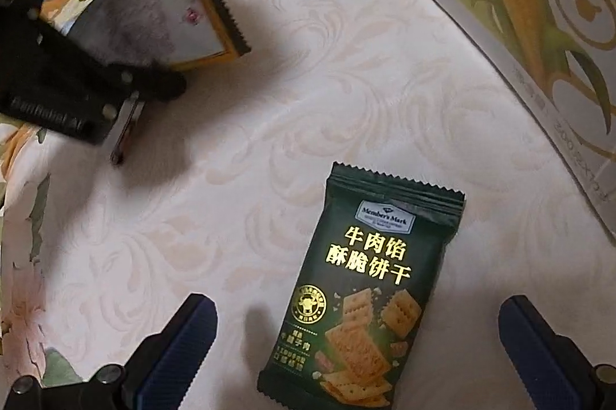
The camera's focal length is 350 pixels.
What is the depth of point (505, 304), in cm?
10.3
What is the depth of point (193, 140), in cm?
16.7
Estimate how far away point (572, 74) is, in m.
0.09
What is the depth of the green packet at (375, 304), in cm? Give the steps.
Real size ≈ 4.6 cm
Edge pixels: (298, 277), (419, 320)
Size in the image = √((419 − 298)² + (320 − 277)²) = 128 px
Distance from the camera = focal length × real size / size in the image = 350 × 4.6 / 128 = 12.6 cm
